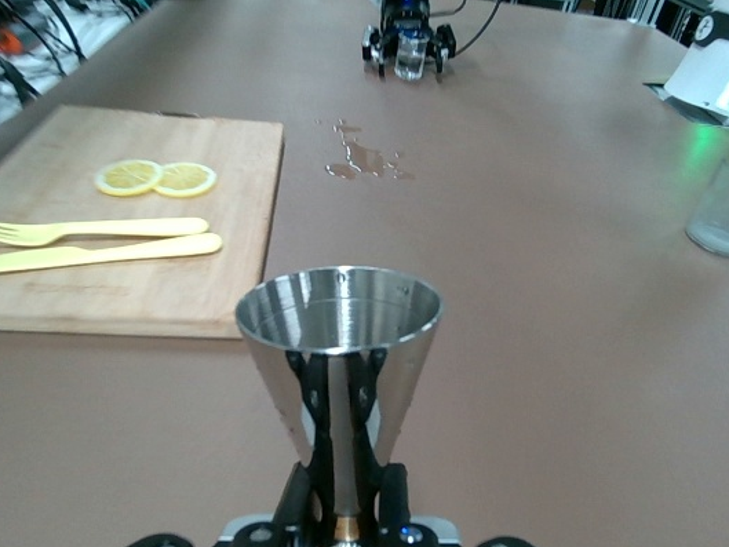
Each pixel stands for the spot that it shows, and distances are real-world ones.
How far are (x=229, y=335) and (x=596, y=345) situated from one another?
277mm

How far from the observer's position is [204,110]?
66.8 centimetres

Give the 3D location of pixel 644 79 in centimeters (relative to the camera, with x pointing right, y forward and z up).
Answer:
(55.6, 104.7, 38.6)

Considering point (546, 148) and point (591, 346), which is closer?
point (591, 346)

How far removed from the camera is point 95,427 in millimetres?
306

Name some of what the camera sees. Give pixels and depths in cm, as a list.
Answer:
- small silvery steel hourglass jigger (339, 371): 10.9 cm

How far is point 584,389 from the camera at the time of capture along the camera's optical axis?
372 millimetres

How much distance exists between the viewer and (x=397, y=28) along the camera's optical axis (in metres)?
0.82

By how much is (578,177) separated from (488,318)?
12.65 inches

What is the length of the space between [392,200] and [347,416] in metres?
0.45

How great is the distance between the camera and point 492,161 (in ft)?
2.14

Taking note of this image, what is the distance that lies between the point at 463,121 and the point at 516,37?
56.6 cm

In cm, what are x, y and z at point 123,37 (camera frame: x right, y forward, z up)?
(-37.7, 85.5, 36.8)

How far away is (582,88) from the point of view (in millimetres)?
938

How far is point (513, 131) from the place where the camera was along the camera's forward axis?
73.9 cm

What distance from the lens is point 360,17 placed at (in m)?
1.15

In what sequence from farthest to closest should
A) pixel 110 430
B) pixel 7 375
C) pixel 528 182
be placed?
pixel 528 182, pixel 7 375, pixel 110 430

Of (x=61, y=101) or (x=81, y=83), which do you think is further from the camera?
(x=81, y=83)
